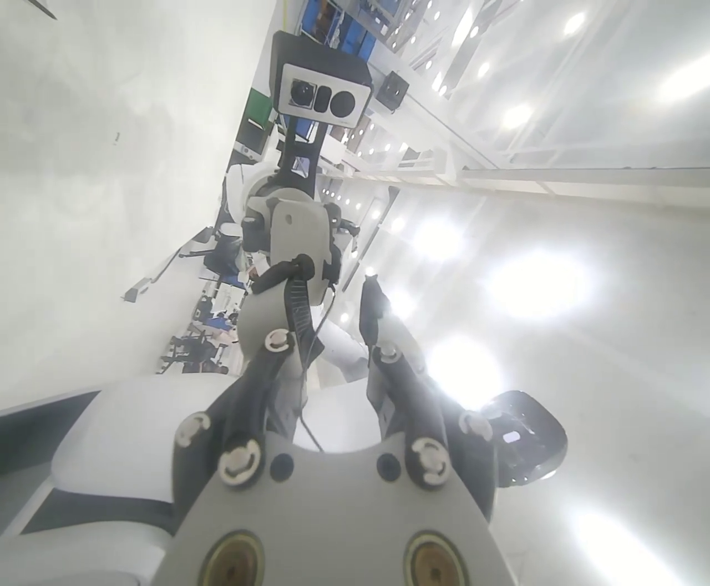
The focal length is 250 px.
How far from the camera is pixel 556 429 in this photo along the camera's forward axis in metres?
0.528

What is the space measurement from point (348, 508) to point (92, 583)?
385 millimetres

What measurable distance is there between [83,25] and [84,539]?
0.423 metres

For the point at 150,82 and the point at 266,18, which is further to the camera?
the point at 266,18

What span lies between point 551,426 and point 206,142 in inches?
35.26

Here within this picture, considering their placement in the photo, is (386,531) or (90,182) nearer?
(386,531)

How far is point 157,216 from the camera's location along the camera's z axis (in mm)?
365

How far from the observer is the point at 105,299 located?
12.22 inches

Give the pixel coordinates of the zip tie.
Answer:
[303,392]

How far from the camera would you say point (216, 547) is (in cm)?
4.6

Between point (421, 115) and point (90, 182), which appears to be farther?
point (421, 115)

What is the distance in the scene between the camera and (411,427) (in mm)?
66

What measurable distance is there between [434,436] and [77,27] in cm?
29.4

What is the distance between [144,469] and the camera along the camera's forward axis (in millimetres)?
277

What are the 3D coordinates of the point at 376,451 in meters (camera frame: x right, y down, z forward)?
(0.009, 0.042, 0.064)

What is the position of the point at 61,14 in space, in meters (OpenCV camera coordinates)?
(-0.164, -0.162, 0.144)

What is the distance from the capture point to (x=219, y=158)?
0.556 meters

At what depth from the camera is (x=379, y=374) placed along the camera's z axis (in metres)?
0.087
